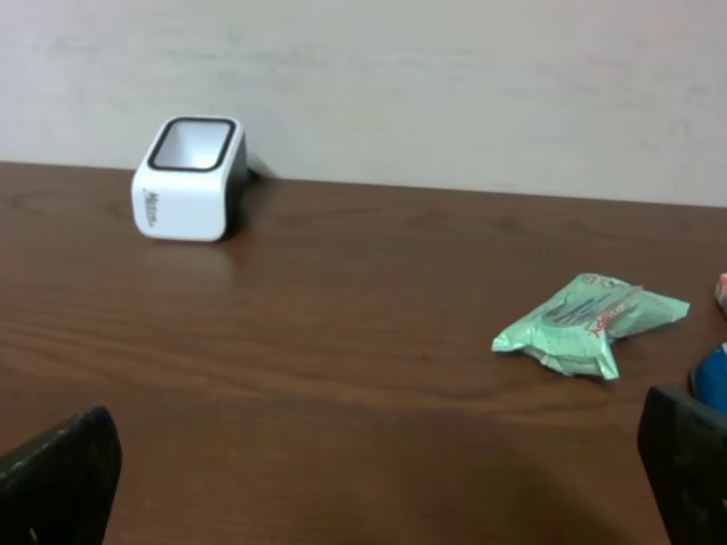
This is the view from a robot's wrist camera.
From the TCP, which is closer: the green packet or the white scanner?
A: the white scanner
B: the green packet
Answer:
B
